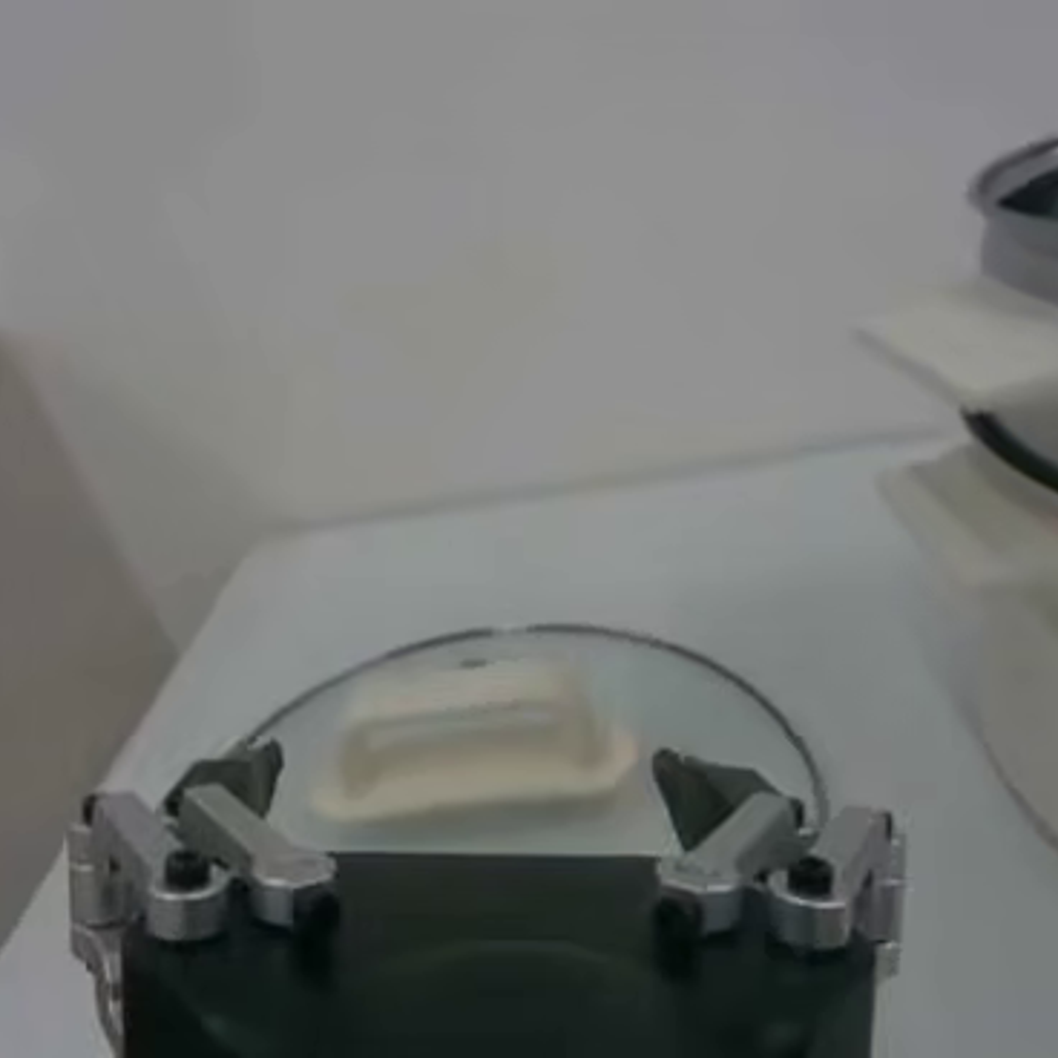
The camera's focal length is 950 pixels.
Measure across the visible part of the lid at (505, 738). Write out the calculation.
Physical size ≈ 27.1 cm
Opposite edges: (251, 734), (803, 743)
Size in pixels = √((803 - 251)² + (743 - 734)²) = 552 px
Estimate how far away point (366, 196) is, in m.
0.634
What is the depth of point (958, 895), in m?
0.326
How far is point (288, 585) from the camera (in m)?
0.651
